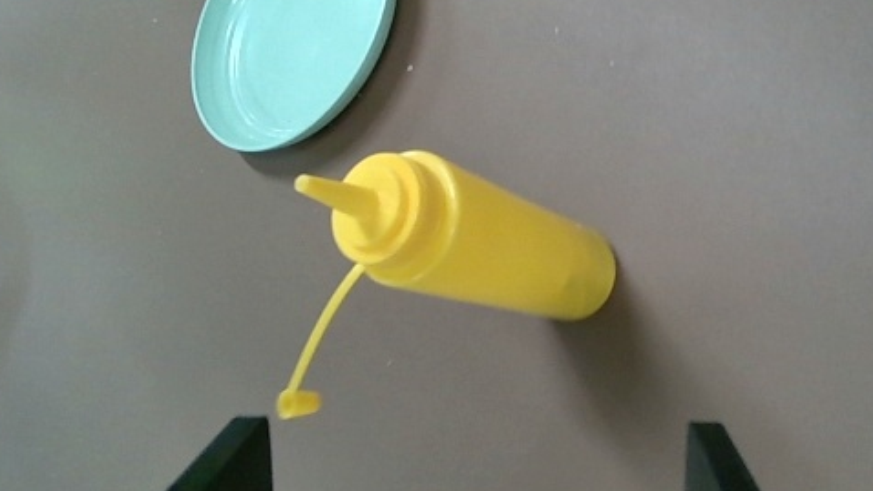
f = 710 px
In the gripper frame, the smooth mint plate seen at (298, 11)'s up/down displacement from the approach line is 0.141 m up.
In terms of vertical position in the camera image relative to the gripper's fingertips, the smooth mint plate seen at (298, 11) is further up.
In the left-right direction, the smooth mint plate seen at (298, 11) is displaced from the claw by 0.157 m left.
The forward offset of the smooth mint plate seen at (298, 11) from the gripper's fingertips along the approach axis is 0.372 m.
